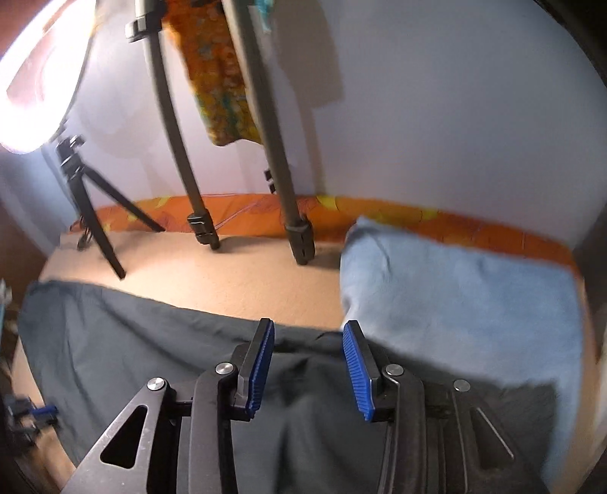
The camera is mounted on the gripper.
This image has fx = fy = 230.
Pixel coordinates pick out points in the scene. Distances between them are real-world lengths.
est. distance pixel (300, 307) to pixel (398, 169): 18.2 cm.
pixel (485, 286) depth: 14.7 cm.
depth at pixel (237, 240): 25.7 cm.
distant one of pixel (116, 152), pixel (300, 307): Pixel (116, 152).
